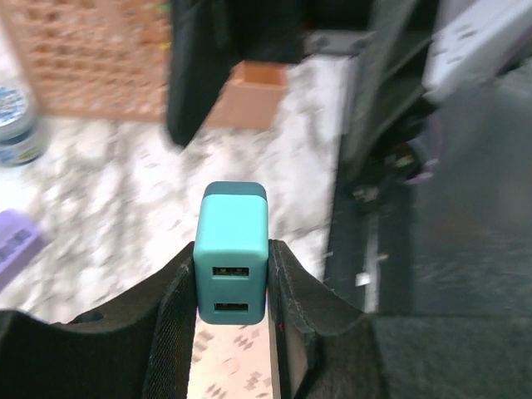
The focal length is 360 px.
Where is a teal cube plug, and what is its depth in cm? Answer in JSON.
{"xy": [229, 253], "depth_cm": 12.1}
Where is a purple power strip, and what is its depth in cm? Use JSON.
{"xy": [7, 243], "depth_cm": 36.5}
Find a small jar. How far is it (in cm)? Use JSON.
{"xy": [0, 115], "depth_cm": 38.6}
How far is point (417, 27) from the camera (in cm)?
14.6
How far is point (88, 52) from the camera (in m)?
0.398
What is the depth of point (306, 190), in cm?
51.0
